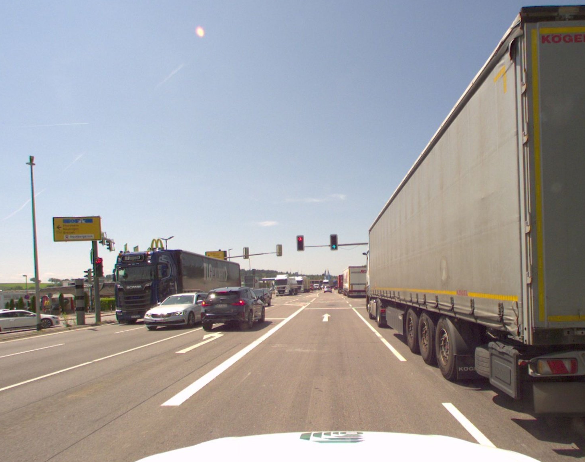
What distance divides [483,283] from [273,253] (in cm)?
4061

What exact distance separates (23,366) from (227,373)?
5229mm

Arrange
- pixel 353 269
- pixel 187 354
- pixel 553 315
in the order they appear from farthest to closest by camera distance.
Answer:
pixel 353 269, pixel 187 354, pixel 553 315

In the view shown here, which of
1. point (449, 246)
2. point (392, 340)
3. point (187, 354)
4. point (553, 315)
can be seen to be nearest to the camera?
point (553, 315)

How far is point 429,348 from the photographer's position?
7091 mm

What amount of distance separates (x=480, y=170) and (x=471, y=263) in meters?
1.09

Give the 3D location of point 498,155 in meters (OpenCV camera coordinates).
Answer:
(2.14, -0.76, 3.99)

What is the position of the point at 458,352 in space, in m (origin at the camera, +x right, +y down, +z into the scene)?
(2.34, 1.68, 5.08)

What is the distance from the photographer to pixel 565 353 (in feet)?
10.6

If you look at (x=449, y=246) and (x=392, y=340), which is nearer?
(x=449, y=246)

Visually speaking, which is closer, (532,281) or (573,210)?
(573,210)

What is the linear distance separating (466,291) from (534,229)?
5.91 feet

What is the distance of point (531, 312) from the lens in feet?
10.2

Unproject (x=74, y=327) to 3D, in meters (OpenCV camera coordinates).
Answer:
(-10.91, 4.90, 20.25)

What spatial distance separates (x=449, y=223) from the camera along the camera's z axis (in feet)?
17.9

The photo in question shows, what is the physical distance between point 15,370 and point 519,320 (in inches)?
375

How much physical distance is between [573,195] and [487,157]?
1.41 m

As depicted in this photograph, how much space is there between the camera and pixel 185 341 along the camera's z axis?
1144 cm

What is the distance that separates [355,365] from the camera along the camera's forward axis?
716 cm

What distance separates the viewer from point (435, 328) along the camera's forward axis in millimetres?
6525

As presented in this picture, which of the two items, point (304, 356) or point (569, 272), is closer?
point (569, 272)

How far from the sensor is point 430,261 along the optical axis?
642 cm

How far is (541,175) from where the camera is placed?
3.10 metres
